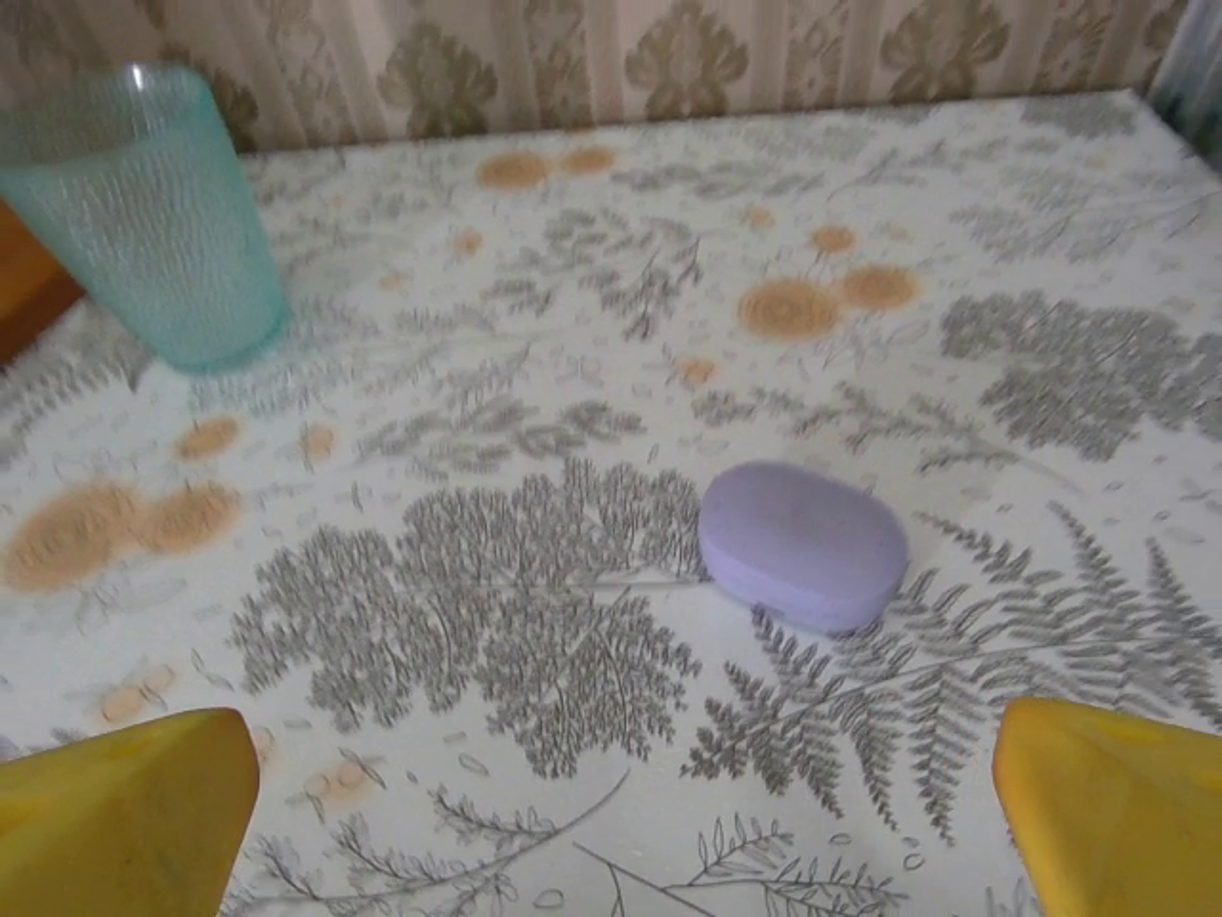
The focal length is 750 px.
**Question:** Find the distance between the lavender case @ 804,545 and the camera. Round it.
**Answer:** 21 cm from the camera.

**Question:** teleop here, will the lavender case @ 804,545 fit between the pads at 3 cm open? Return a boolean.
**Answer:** False

